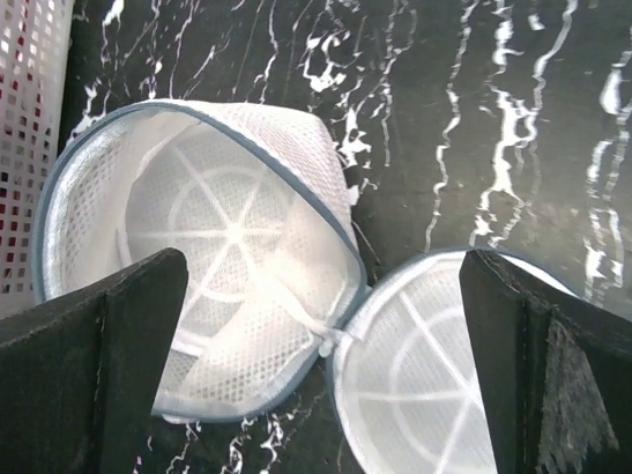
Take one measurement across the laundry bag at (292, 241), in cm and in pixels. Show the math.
True size ≈ 16.1 cm
Endpoints: (245, 416), (324, 125)
Apparent size = sqrt((324 - 245)^2 + (416 - 125)^2) = 302 px
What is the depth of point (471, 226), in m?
0.304
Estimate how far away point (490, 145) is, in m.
0.308
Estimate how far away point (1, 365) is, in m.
0.067
